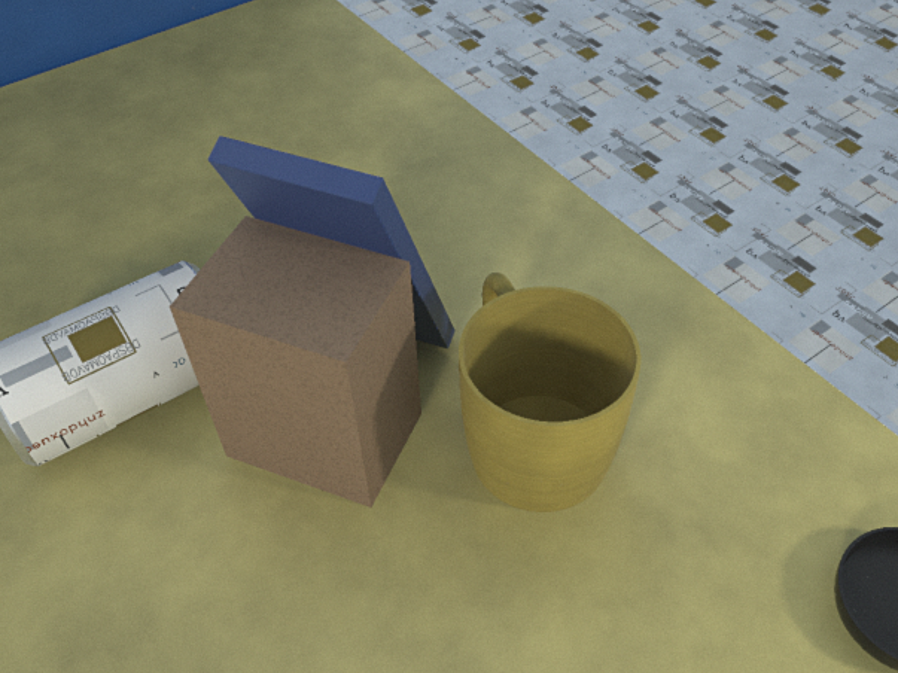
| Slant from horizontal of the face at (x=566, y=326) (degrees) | 89 |
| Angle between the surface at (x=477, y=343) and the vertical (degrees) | 1 |
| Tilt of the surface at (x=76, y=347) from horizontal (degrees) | 21 |
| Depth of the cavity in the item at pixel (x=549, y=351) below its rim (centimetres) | 8.1 |
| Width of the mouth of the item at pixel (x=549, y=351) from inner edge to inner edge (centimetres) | 8.1 |
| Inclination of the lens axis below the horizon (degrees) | 49 |
